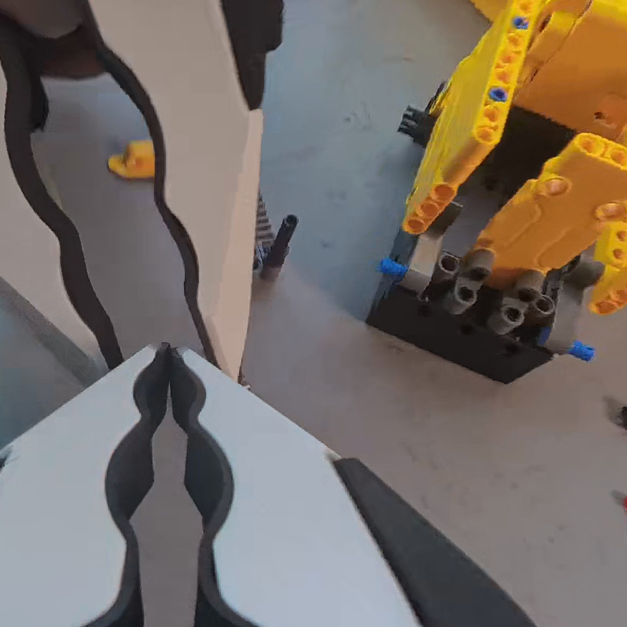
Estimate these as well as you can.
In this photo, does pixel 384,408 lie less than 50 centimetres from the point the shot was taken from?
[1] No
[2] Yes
2
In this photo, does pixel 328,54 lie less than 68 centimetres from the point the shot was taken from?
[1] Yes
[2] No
1
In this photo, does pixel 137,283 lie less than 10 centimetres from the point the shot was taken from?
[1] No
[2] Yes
1
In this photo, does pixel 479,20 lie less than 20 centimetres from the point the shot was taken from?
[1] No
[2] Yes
1
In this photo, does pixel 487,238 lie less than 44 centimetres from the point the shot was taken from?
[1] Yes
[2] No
1
